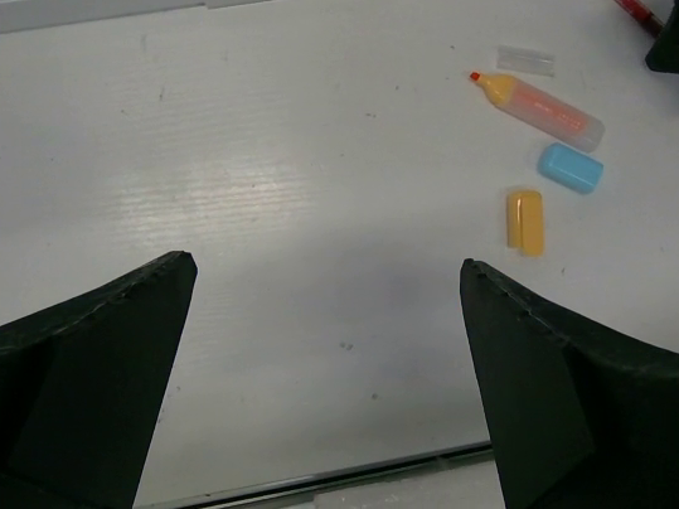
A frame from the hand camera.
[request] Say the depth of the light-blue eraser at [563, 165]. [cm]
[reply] It's about 34.0 cm away.
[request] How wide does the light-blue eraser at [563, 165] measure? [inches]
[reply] 0.9 in, roughly.
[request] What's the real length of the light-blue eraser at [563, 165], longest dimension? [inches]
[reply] 1.7 in or so.
